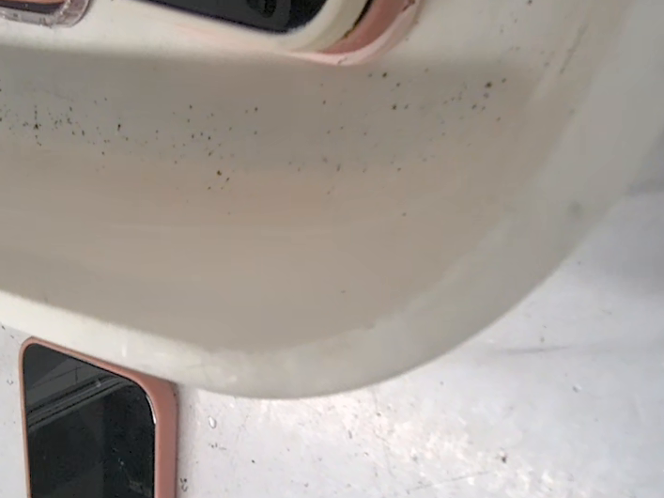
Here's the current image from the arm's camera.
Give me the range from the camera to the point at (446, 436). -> 17.6 centimeters.
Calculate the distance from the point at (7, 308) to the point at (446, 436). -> 11.7 centimeters.
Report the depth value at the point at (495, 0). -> 15.4 centimeters.
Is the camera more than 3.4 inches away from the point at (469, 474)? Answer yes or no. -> Yes.
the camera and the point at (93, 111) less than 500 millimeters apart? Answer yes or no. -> Yes.
